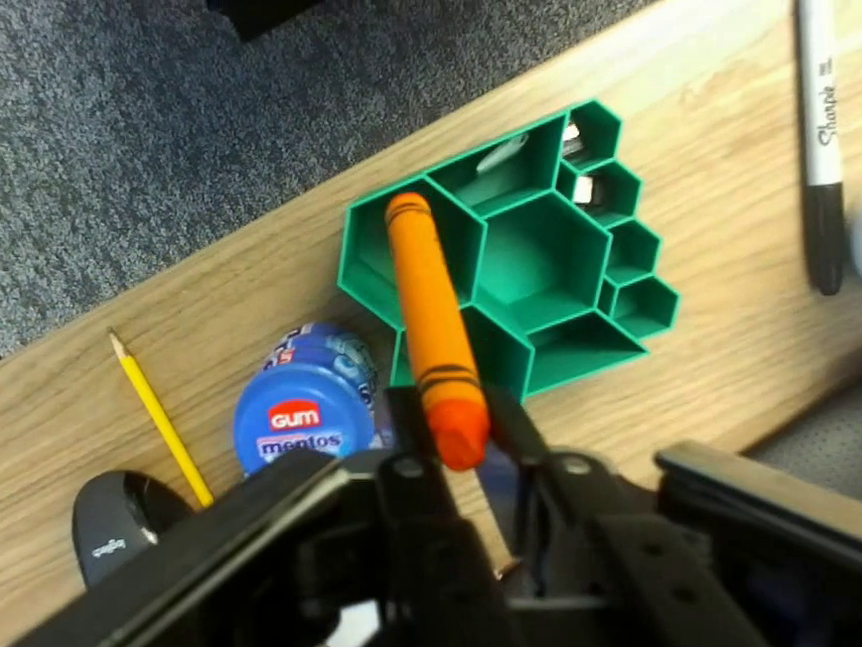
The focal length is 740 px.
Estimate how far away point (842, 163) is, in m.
0.338
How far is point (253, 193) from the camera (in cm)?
112.7
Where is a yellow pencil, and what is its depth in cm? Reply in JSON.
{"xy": [122, 354], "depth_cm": 39.8}
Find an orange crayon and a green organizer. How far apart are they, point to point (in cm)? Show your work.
Orange crayon: pixel (444, 369), depth ≈ 16.5 cm
Green organizer: pixel (565, 298), depth ≈ 33.8 cm
Gap in the image plane ≈ 8.9 cm
Depth gap = 33.8 − 16.5 = 17.3 cm
Distance = √(gap in the image plane² + depth gap²) = √(8.9² + 17.3²) = 19.5 cm
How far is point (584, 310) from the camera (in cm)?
32.2
